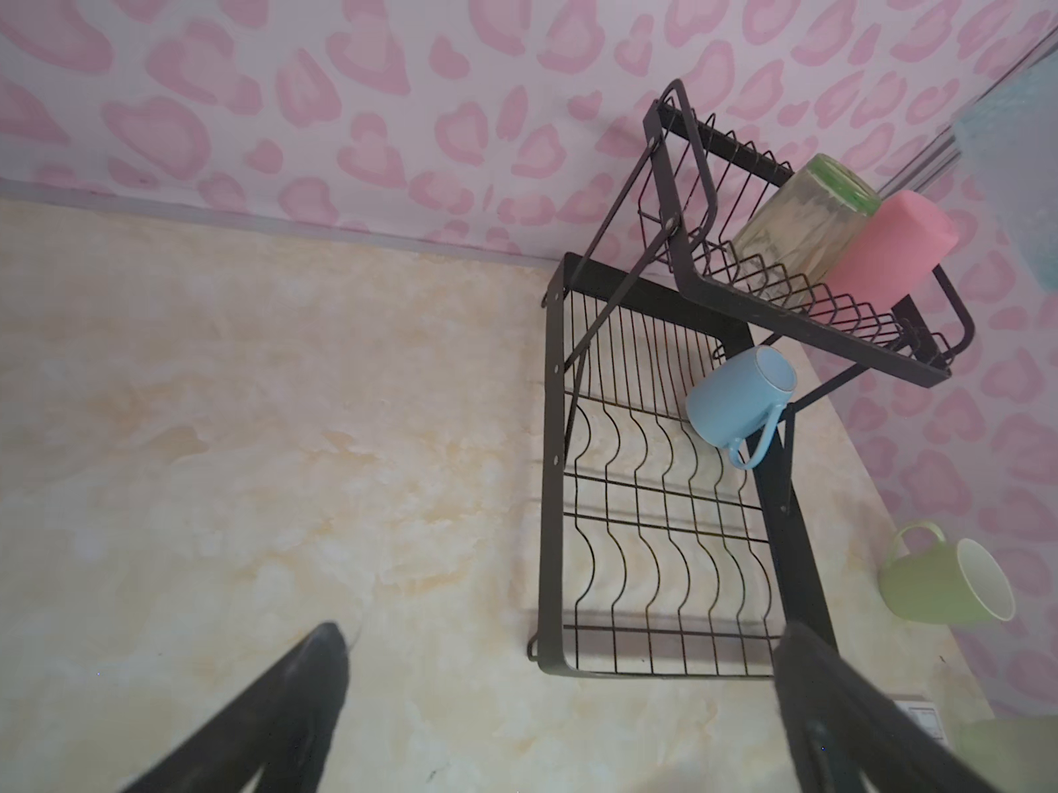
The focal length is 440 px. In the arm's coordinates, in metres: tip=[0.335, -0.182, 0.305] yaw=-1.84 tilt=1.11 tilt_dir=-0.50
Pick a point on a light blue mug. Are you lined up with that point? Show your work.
Light blue mug: at (738, 399)
Where the gripper would land if lowered vertically: (389, 695)
Gap right in the image ≈ 0.302 m
Gap up in the image ≈ 0.255 m
Image right, in the arm's axes = (cos(yaw), sin(yaw)) = (cos(-1.84), sin(-1.84)) = (-0.266, -0.964)
Image up, in the arm's axes = (-sin(yaw), cos(yaw)) = (0.964, -0.266)
Move = gap right × image right + gap up × image up = 0.302 × (-0.266, -0.964) + 0.255 × (0.964, -0.266) = (0.165, -0.359) m
Goal = tip + move = (0.335, -0.182) + (0.165, -0.359) = (0.500, -0.541) m
Length of the move = √(0.165² + (-0.359)²) = 0.395 m
Lined up (within 0.02 m)? 0.395 ≥ 0.02, so no
